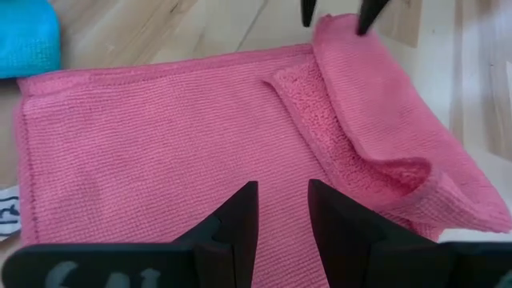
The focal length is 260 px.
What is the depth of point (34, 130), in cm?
12.8
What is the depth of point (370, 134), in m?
0.166
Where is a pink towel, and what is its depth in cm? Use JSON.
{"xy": [142, 137], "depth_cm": 14.1}
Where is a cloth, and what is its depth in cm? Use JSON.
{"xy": [29, 21], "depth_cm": 14.8}
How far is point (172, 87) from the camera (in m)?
0.155
